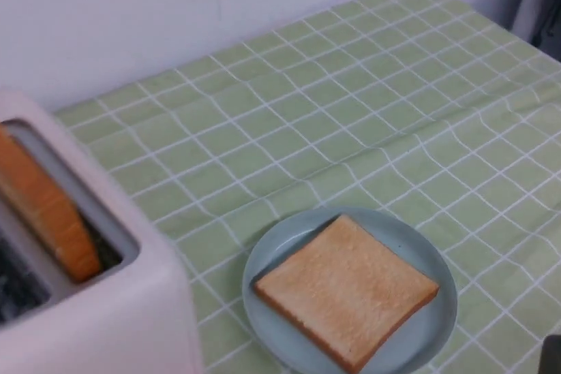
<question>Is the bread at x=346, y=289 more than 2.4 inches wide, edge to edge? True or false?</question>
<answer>true</answer>
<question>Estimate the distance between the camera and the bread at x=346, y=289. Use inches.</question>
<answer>20.6 inches</answer>
